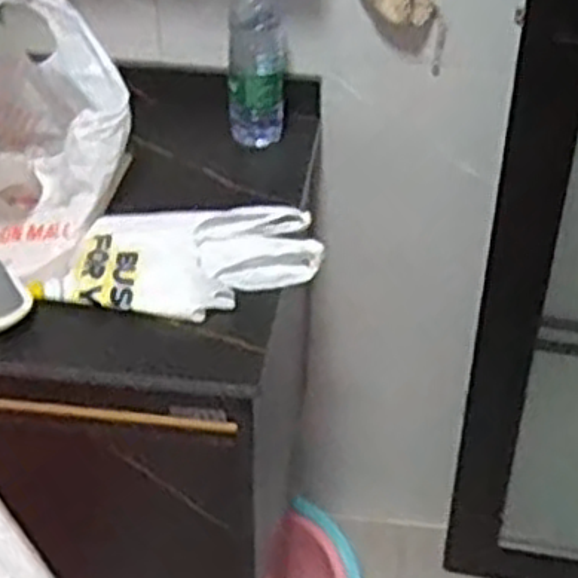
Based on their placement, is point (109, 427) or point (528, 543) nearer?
point (109, 427)

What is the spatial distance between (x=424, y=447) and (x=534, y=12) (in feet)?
2.258

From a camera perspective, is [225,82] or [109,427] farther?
[225,82]

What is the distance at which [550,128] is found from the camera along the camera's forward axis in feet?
3.292

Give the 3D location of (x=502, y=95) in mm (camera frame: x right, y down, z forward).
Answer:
(236, -213, 1035)

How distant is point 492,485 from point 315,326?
34.2 cm

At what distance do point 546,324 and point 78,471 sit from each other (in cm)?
58.9

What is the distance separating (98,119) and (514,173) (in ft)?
1.500

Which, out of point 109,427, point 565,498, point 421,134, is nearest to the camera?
point 109,427

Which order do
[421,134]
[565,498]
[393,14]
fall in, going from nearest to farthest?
[393,14], [421,134], [565,498]

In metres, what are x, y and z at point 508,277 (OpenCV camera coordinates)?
(0.267, -0.014, 1.155)

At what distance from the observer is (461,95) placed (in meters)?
1.070

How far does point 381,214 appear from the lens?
122.3 cm

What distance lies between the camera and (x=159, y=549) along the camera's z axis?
0.961 meters

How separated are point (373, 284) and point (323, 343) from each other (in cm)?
12.8

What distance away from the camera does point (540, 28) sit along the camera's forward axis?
3.090 ft

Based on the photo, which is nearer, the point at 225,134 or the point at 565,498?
the point at 225,134

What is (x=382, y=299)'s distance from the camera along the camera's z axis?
1.294 meters

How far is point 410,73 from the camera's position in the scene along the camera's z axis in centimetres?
108.1

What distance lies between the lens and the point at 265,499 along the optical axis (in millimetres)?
1362

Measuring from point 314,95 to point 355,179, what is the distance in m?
0.142

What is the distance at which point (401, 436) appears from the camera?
139.9 cm

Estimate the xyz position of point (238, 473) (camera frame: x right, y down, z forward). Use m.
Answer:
(-0.045, 0.167, 0.896)
